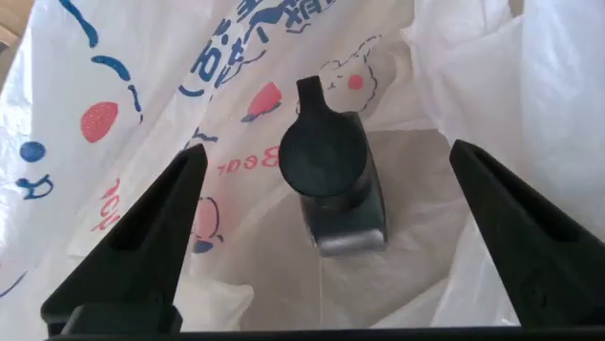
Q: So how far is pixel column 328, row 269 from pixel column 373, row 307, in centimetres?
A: Just about 3.8 centimetres.
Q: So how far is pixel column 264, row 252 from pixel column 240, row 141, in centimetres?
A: Just about 8.6 centimetres.
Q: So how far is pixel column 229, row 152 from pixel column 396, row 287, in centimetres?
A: Just about 14.1 centimetres.
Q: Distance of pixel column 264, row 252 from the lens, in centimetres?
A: Approximately 23.4 centimetres.
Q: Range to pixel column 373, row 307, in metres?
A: Roughly 0.202 metres.
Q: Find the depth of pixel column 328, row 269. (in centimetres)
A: The depth is 22.1 centimetres.
